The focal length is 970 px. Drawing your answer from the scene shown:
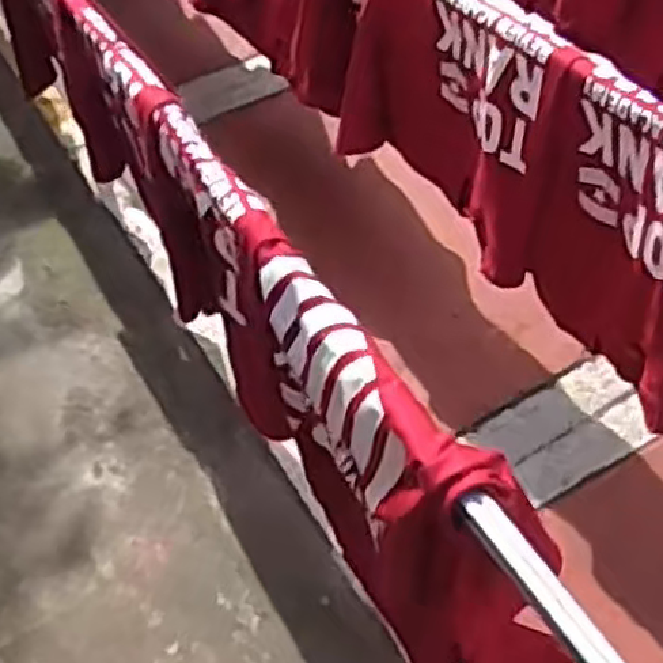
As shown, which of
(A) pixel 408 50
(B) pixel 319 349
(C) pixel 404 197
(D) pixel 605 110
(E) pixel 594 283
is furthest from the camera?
(C) pixel 404 197

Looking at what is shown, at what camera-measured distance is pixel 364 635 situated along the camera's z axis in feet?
4.343

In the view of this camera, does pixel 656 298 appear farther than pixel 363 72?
No

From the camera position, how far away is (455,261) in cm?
179.7

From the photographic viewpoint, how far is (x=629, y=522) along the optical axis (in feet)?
4.601

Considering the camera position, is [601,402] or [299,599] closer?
[299,599]

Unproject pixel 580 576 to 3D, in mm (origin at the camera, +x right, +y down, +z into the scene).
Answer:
(353, 347, 1369)

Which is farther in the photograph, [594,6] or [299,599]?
[594,6]

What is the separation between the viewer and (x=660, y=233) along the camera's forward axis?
101.4 centimetres

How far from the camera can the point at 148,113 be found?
1.061 meters

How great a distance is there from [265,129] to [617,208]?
1098 mm

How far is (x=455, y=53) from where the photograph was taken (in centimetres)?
125.7

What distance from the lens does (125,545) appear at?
147.0cm

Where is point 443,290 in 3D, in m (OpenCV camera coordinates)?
(0.207, -0.077, 1.788)

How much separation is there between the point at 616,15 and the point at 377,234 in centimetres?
60.8

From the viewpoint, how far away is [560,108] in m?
1.103

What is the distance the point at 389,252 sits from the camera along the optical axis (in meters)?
1.887

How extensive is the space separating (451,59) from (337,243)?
0.709 meters

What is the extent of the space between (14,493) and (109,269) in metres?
0.475

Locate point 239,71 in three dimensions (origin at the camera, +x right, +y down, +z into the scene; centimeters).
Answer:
(-21.7, -61.7, 229.9)

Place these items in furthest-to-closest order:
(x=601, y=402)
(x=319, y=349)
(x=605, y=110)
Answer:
(x=601, y=402) > (x=605, y=110) > (x=319, y=349)

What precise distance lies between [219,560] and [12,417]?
483 mm

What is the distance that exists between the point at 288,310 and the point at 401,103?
68.0cm
